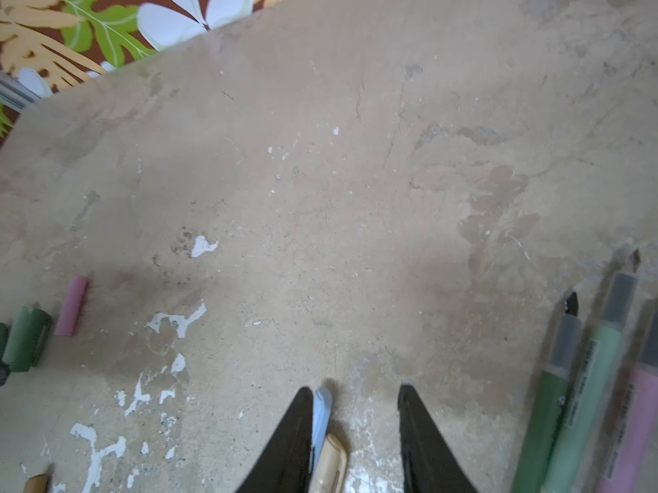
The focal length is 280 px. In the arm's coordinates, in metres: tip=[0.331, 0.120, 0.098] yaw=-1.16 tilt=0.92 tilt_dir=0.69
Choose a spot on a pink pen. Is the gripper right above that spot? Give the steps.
Pink pen: at (647, 377)
Spot straight below the gripper: (397, 389)
Error right in the image ≈ 0.121 m
Error up in the image ≈ 0.006 m
Image right, in the arm's axes = (cos(yaw), sin(yaw)) = (cos(-1.16), sin(-1.16)) = (0.399, -0.917)
Image up, in the arm's axes = (-sin(yaw), cos(yaw)) = (0.917, 0.399)
Move = error right * image right + error up * image up = 0.121 * (0.399, -0.917) + 0.006 * (0.917, 0.399) = (0.054, -0.109) m
Goal = tip + move = (0.331, 0.120) + (0.054, -0.109) = (0.385, 0.011) m
Length of the move = sqrt(0.054^2 + (-0.109)^2) = 0.122 m
Lined up (within 0.02 m)? 0.122 >= 0.02, so no
